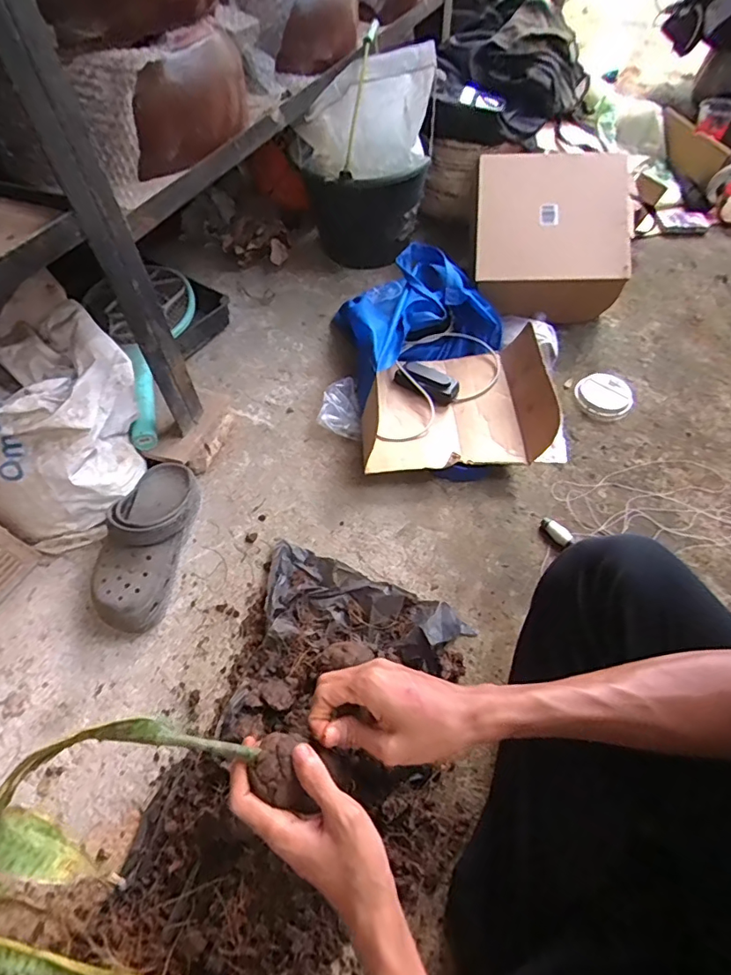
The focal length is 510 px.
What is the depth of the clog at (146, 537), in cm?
68.4
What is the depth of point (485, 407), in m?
0.780
